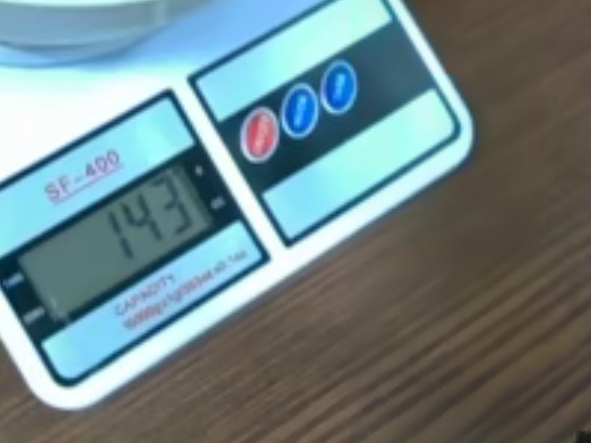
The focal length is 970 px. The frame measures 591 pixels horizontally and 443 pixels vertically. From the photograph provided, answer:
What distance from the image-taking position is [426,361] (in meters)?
0.30

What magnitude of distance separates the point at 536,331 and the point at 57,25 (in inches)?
7.28

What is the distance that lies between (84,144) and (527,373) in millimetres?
150

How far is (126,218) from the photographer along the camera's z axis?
26.1cm

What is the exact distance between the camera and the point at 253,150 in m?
0.27

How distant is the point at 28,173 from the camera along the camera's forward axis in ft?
0.83

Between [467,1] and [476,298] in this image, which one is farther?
[467,1]

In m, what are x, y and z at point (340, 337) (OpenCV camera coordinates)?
(0.012, 0.033, 0.292)

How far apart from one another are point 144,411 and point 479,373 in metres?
0.10

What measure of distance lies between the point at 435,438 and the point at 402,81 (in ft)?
0.34

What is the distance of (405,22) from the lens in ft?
0.97

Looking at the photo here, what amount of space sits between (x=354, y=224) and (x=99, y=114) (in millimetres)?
80

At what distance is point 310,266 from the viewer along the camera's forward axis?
293 millimetres

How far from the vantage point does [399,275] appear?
0.987 ft

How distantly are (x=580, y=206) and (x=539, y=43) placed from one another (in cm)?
5.6

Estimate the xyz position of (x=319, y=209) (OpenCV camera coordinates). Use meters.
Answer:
(0.006, -0.004, 0.279)

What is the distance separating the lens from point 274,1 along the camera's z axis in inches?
11.03

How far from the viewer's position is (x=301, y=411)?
28.4 cm

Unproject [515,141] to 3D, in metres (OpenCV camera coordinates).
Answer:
(0.069, -0.027, 0.322)

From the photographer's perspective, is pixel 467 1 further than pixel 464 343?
Yes
